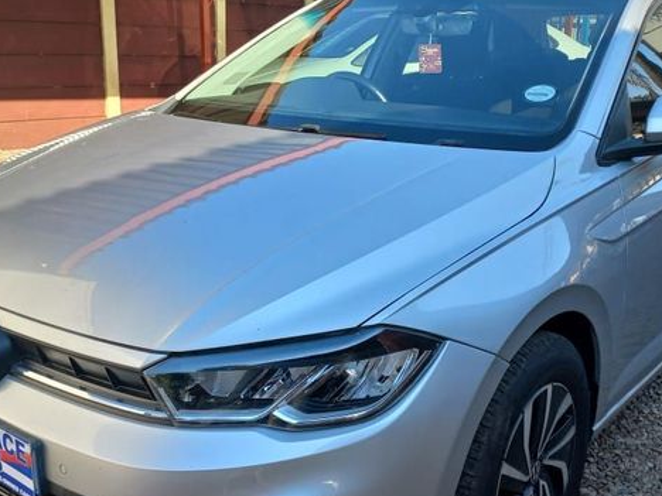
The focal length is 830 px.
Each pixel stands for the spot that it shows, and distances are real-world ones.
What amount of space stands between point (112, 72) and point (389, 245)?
8974mm

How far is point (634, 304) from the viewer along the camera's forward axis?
2419 millimetres

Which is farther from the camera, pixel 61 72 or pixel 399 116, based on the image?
pixel 61 72

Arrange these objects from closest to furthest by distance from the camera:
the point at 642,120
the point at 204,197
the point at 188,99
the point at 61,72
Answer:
1. the point at 204,197
2. the point at 642,120
3. the point at 188,99
4. the point at 61,72

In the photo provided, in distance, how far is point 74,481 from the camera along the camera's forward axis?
5.22 feet

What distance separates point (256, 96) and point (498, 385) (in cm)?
149

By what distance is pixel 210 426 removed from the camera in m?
1.53

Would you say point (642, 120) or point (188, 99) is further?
point (188, 99)

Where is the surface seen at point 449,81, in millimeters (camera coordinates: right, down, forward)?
(369, -521, 2623)

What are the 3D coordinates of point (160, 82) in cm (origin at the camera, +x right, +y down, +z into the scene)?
(-217, -210, 1063)

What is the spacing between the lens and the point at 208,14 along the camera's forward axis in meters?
9.97

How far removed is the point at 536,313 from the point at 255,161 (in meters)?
0.85

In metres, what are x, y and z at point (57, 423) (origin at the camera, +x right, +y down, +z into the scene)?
(-0.54, 0.35, 1.61)

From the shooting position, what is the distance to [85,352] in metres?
1.61

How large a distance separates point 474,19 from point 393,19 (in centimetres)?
36

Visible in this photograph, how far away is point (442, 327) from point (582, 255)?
0.58 meters

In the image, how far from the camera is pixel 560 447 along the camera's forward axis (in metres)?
2.12

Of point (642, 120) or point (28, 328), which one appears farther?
point (642, 120)

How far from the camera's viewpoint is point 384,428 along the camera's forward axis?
60.8 inches

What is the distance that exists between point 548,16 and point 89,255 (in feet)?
5.59

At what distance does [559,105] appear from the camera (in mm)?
2340

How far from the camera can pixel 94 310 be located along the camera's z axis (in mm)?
1659

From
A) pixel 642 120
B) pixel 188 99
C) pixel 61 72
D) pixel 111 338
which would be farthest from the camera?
pixel 61 72
